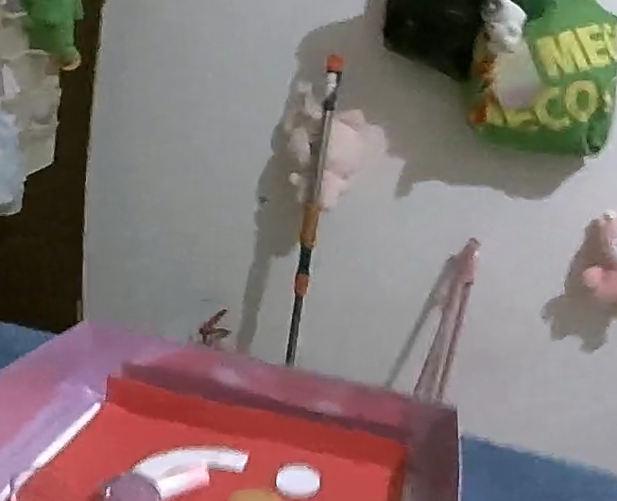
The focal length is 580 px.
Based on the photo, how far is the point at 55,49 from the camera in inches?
48.03

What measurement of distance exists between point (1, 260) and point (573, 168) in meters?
1.384

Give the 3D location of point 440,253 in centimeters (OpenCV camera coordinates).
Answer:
(32.4, 0.0, 141.2)

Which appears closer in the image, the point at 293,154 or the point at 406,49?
the point at 406,49

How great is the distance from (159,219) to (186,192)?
115 mm

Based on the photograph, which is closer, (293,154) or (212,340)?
(293,154)

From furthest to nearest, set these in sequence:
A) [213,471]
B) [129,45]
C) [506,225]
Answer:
[129,45] > [506,225] > [213,471]

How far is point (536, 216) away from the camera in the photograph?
1.339 m

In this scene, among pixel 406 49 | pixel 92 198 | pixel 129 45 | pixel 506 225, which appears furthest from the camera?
pixel 92 198

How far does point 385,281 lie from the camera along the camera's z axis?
4.795 feet

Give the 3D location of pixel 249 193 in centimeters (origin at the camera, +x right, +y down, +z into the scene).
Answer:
(-14.9, -14.9, 149.8)

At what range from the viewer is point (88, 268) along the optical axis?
65.50 inches

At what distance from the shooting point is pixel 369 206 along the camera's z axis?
1430mm

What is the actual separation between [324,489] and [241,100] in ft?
3.977

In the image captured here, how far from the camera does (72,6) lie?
1.165 metres

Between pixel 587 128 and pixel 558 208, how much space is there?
0.241 meters

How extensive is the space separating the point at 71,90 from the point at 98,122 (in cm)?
15.4

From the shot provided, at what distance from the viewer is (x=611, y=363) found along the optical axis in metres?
1.355

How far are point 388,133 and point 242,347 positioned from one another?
706mm

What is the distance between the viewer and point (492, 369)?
56.70 inches

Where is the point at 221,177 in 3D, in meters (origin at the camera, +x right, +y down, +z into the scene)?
(-0.223, -0.196, 1.507)

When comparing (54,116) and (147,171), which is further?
(147,171)

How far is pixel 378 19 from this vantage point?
133.1 centimetres
